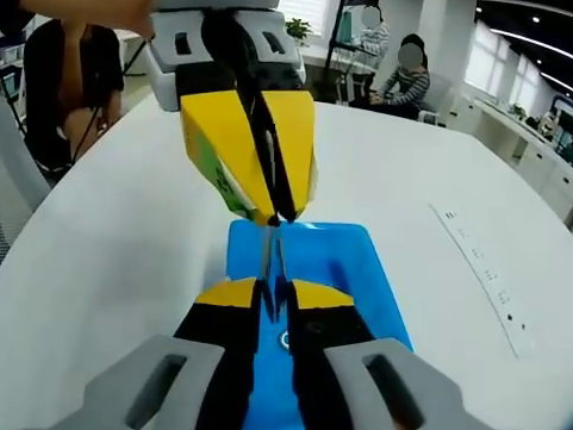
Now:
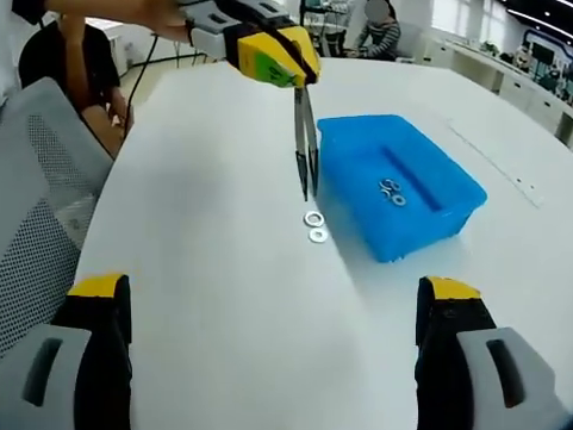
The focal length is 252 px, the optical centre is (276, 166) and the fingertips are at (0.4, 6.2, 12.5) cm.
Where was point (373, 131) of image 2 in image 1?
[330, 243]
